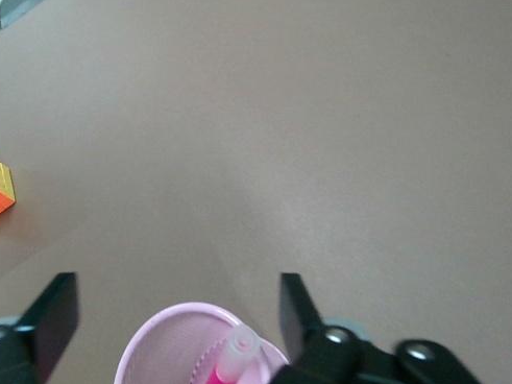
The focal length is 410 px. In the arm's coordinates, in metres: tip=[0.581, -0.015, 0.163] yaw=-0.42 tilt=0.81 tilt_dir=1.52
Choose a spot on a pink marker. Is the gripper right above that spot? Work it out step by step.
Pink marker: at (239, 352)
Spot straight below the gripper: (225, 335)
Error right in the picture ≈ 0.006 m
Error up in the picture ≈ -0.008 m
Picture right, in the arm's axes = (cos(yaw), sin(yaw)) = (cos(-0.42), sin(-0.42)) = (0.913, -0.408)
Picture up, in the arm's axes = (-sin(yaw), cos(yaw)) = (0.408, 0.913)
Move = error right × picture right + error up × picture up = 0.006 × (0.913, -0.408) + (-0.008) × (0.408, 0.913) = (0.002, -0.010) m
New position = tip + move = (0.581, -0.015) + (0.002, -0.010) = (0.583, -0.025) m
Length of the move = √(0.002² + (-0.010)²) = 0.010 m
Lined up (within 0.02 m)? 0.010 < 0.02, so yes
